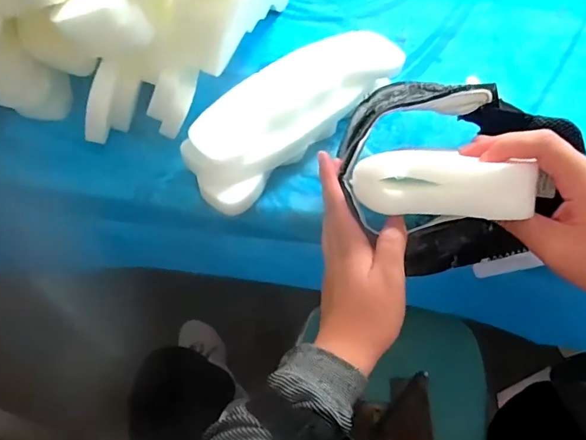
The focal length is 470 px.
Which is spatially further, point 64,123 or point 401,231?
point 64,123

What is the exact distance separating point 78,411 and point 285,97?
116.6 centimetres

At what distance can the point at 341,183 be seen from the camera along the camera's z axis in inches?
14.82

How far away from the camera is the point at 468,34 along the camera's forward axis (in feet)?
2.145

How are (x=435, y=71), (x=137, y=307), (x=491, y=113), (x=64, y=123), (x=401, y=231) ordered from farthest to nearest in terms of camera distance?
(x=137, y=307), (x=435, y=71), (x=64, y=123), (x=491, y=113), (x=401, y=231)

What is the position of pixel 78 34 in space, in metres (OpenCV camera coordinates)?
(-0.182, -0.158, 0.401)

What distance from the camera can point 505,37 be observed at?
0.649 metres

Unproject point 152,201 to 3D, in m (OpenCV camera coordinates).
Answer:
(-0.147, -0.020, 0.494)

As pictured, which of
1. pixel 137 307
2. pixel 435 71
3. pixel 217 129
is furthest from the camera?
pixel 137 307

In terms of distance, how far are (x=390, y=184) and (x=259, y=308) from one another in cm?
94.2

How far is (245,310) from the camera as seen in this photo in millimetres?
1229

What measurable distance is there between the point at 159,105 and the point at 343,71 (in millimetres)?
201

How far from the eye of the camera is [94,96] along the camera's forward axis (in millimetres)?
461

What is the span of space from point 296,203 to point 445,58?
31.7cm

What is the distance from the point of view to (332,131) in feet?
1.717

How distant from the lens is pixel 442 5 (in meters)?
0.681

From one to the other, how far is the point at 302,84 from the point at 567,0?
0.471m

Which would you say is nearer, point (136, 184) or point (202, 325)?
point (136, 184)

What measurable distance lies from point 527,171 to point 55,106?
46.8 centimetres

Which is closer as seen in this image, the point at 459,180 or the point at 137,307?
the point at 459,180

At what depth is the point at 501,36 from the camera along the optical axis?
0.650 meters

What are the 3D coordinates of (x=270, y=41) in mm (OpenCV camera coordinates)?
(-30, -240, 632)

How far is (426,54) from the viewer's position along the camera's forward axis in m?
0.637
